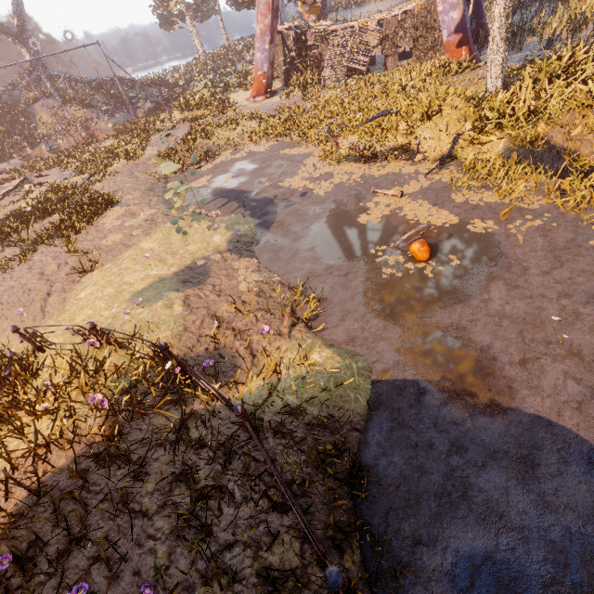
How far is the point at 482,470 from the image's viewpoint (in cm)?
411

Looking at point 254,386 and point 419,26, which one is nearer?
point 254,386

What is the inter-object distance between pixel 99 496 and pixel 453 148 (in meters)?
13.5

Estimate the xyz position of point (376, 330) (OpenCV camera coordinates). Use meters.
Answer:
(1.64, 0.70, 6.15)

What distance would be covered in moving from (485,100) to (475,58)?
9.19 m

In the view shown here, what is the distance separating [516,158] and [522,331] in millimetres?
6941

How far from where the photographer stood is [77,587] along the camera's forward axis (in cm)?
317

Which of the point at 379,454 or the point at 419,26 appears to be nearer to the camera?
the point at 379,454

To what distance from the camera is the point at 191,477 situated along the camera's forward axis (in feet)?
12.4

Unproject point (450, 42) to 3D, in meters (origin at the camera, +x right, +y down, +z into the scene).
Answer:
(8.95, -14.84, 17.30)

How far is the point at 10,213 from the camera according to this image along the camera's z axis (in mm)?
14375

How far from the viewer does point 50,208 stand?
1376cm

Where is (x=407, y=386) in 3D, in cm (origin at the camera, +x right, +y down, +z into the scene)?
(193, 156, 517)

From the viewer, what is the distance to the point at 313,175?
12.5 metres

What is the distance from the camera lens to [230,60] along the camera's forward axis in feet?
142

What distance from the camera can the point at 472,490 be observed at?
3.97 m

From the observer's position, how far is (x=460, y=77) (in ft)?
51.6

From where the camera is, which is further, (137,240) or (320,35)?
(320,35)

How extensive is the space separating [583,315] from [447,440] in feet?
12.1

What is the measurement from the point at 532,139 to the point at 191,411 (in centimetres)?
1249

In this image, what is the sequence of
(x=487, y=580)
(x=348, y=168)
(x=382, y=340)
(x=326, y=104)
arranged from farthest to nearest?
(x=326, y=104) → (x=348, y=168) → (x=382, y=340) → (x=487, y=580)

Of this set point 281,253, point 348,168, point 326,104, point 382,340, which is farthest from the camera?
point 326,104

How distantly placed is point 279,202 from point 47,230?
8.88 meters
